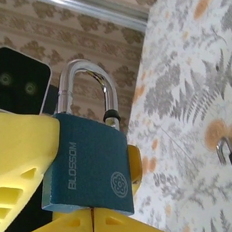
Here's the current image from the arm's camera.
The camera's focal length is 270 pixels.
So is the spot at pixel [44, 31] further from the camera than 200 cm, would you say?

No

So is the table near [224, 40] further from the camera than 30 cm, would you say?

Yes

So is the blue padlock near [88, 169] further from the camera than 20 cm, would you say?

No

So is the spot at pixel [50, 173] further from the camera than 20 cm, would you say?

No

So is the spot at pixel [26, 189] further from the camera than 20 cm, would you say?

No

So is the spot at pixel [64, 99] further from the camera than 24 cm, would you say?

No

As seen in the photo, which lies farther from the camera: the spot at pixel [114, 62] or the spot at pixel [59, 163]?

The spot at pixel [114, 62]

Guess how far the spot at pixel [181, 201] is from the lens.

38.0 cm

